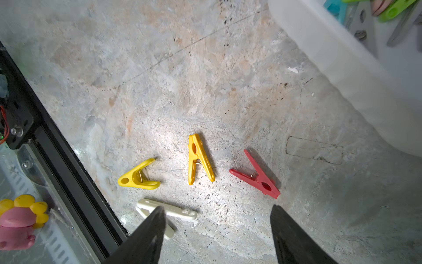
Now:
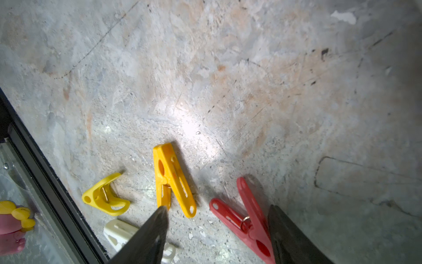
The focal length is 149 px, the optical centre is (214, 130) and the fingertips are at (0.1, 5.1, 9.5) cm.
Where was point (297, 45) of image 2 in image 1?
[273, 80]
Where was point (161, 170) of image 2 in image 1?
[194, 150]
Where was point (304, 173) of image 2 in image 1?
[280, 146]
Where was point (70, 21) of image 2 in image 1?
[126, 53]
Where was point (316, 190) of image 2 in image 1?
[287, 155]
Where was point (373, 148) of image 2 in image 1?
[311, 130]
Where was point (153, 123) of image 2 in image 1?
[186, 122]
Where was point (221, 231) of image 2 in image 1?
[231, 192]
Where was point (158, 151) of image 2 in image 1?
[193, 137]
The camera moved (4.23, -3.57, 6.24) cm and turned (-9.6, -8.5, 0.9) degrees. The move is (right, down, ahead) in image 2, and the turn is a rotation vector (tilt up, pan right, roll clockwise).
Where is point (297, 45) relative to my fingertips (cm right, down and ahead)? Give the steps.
In image 1: (273, 80)
Lens distortion: small
Corrected for the turn = (273, 80) rotated by (9.6, 8.5, -0.9) degrees = (305, 44)
Disparity in x = 305 − 297 = 8 px, too small to triangulate
Depth by eye ≈ 8.3 cm
Right of the camera ≈ 4.6 cm
Down from the camera ≈ -4.4 cm
From the fingertips = (right, down, depth) − fingertips = (4.6, -4.4, 8.3) − (0.1, 5.1, 9.5) = (4.5, -9.5, -1.2) cm
Between the fingers? no
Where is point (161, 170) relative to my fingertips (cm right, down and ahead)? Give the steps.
In image 1: (194, 150)
Lens distortion: small
Corrected for the turn = (194, 150) rotated by (9.6, 8.5, -0.9) degrees = (216, 125)
Disparity in x = 216 − 161 = 55 px
Pixels from centre = 216 − 214 = 2 px
Depth = (focal length × move right − pixels from centre × move ahead) / disparity = (149 × 4.23 − 2 × 6.24) / 55 = (630.27 − 12.48) / 55 = 617.79 / 55 = 11.2 cm
Right of the camera ≈ -4.0 cm
Down from the camera ≈ 2.8 cm
From the fingertips = (right, down, depth) − fingertips = (-4.0, 2.8, 11.2) − (0.1, 5.1, 9.5) = (-4.1, -2.3, 1.7) cm
Between the fingers? no
